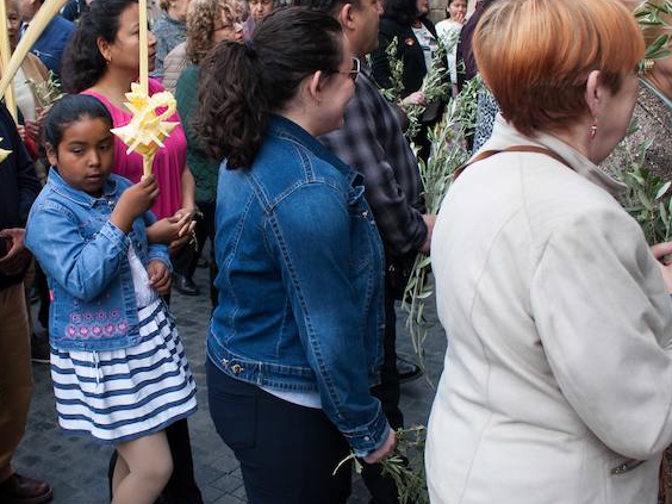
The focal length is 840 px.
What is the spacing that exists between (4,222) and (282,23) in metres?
1.69

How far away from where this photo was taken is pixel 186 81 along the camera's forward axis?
5.04 m

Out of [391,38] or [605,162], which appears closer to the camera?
[605,162]

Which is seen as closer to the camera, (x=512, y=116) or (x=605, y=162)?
(x=512, y=116)

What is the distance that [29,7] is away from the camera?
6530mm

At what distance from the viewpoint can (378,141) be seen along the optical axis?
302 cm

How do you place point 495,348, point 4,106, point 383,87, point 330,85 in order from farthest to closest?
point 383,87, point 4,106, point 330,85, point 495,348

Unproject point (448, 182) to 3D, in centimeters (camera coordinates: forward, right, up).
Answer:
(280, 37, 23)

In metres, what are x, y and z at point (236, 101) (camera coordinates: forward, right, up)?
(2.18, -0.26, 0.39)

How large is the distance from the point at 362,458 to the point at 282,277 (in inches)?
21.0

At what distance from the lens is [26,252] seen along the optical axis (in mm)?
3239

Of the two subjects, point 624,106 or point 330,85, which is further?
point 330,85

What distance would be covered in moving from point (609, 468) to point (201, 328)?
4.09 meters

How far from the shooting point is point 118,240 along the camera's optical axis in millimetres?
2659

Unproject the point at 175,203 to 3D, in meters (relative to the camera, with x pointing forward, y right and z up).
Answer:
(3.58, -0.69, 0.21)

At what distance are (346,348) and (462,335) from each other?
1.37 ft

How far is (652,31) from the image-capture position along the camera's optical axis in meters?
2.36

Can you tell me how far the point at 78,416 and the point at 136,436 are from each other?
0.22 metres

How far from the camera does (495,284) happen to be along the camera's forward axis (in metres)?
1.69

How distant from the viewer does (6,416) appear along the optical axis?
3.45 m

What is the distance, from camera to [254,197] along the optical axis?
2.19 meters

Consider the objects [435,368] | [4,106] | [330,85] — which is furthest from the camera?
[435,368]

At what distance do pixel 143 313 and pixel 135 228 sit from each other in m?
0.33
